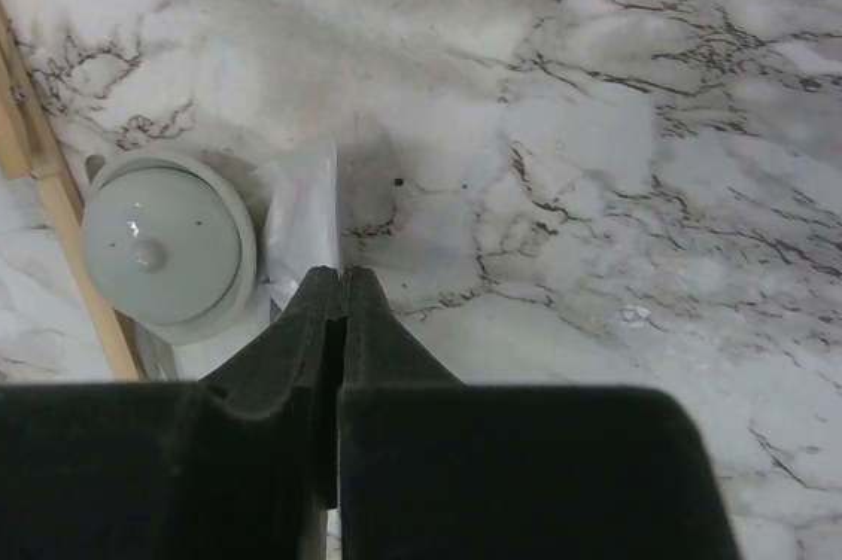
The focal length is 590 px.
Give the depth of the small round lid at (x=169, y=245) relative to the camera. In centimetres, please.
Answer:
18.5 centimetres
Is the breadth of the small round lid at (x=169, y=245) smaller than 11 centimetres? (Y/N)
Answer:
Y
